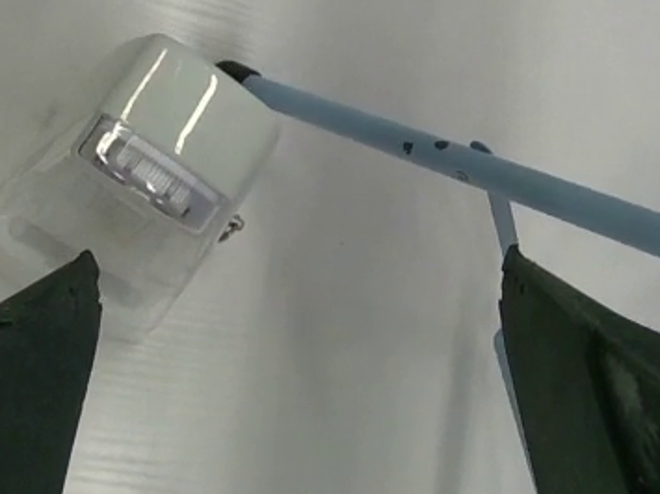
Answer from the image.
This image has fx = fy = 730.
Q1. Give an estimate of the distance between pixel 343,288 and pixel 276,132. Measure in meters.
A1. 0.221

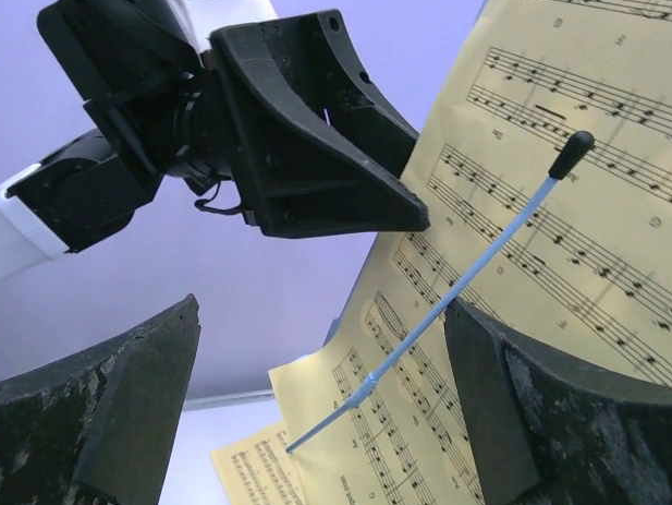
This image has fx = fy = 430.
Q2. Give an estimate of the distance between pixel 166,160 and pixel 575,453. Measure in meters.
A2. 0.255

